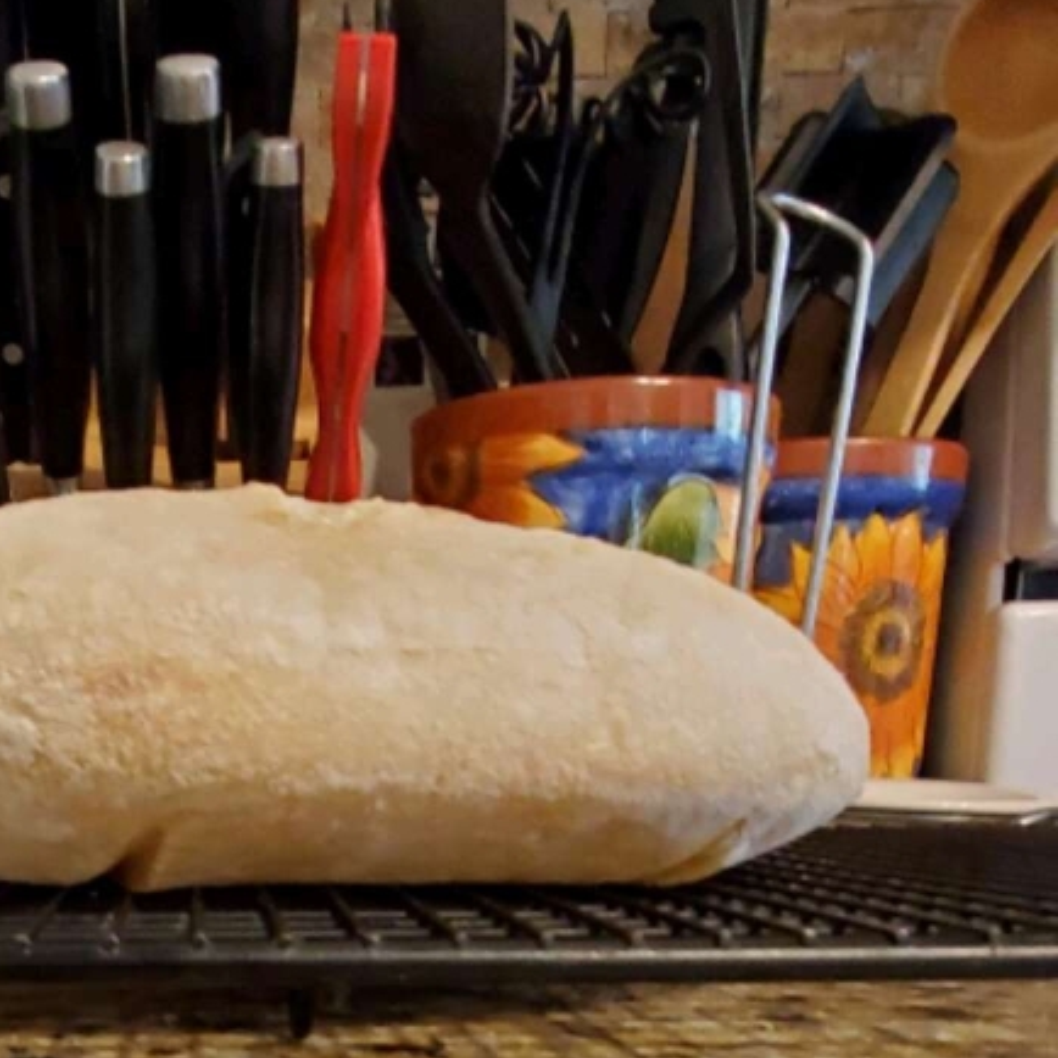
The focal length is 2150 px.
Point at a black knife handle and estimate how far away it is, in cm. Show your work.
Pixel: (188, 262)
Opposite edges: (188, 57), (193, 486)
Span in pixels = √((193 - 188)² + (486 - 57)²) = 429 px
True span ≈ 13.8 cm
Distance = focal length · true span / span in pixels = 2150 · 13.8 / 429 = 69.2 cm
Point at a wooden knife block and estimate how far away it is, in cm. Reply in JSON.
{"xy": [28, 479], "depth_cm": 81.4}
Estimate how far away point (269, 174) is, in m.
0.682
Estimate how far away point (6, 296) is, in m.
0.717
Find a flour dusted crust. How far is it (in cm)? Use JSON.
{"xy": [288, 703], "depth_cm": 52.5}
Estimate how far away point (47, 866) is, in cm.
53.5
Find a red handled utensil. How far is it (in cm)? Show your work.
Pixel: (352, 262)
Opposite edges: (332, 500), (366, 32)
Span in pixels = √((366 - 332)² + (500 - 32)²) = 469 px
True span ≈ 15.2 cm
Distance = focal length · true span / span in pixels = 2150 · 15.2 / 469 = 69.7 cm
